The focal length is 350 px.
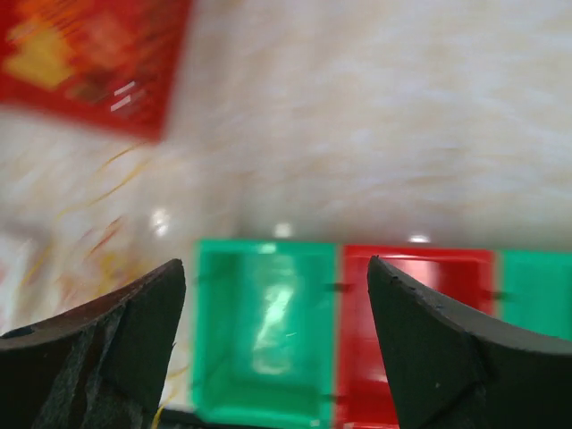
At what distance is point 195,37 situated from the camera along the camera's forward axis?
0.39 m

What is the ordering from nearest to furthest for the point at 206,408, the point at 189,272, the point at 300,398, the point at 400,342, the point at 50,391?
the point at 50,391
the point at 400,342
the point at 206,408
the point at 300,398
the point at 189,272

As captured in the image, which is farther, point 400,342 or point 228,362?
point 228,362

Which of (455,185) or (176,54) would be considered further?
(176,54)

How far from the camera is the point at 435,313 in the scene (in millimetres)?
88

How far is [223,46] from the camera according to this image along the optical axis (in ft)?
1.26

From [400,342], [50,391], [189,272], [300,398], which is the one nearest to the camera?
[50,391]

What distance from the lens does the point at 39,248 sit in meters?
0.40

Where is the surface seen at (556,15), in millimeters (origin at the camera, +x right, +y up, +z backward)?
(267, 199, -343)

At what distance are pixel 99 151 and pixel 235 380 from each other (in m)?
0.29

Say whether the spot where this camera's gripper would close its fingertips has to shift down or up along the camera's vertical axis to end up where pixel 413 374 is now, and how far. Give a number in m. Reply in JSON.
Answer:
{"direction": "down", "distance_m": 0.024}

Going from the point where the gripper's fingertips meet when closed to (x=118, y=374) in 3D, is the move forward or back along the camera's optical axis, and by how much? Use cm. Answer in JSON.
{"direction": "back", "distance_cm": 6.4}

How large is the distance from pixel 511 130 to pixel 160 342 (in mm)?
373

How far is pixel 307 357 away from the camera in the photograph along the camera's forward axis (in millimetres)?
357

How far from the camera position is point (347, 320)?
0.938 feet

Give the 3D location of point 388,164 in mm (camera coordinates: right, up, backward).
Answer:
(105, 55, -357)

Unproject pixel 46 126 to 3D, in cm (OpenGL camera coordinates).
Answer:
(-28.2, 10.7, -40.7)

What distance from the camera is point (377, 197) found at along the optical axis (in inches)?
14.07

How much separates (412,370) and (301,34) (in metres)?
0.37

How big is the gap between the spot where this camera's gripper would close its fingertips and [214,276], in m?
0.19

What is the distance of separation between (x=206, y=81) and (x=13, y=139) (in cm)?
24.4

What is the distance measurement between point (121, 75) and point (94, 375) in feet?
1.00

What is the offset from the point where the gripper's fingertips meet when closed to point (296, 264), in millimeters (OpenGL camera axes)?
(14, -28, -213)

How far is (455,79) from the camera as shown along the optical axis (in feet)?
1.16

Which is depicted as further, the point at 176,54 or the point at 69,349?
the point at 176,54

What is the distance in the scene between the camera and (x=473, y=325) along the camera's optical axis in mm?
80

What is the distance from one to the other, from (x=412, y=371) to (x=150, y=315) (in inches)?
3.09
